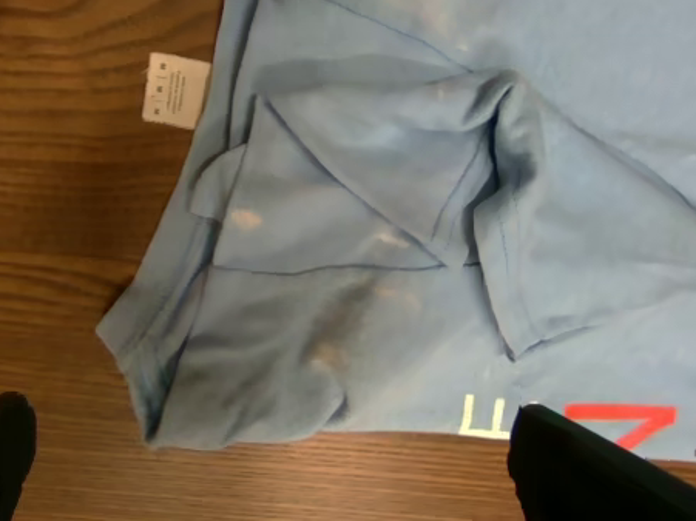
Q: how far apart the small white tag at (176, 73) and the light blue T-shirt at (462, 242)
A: 128 mm
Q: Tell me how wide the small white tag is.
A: 23 mm
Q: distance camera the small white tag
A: 197 mm
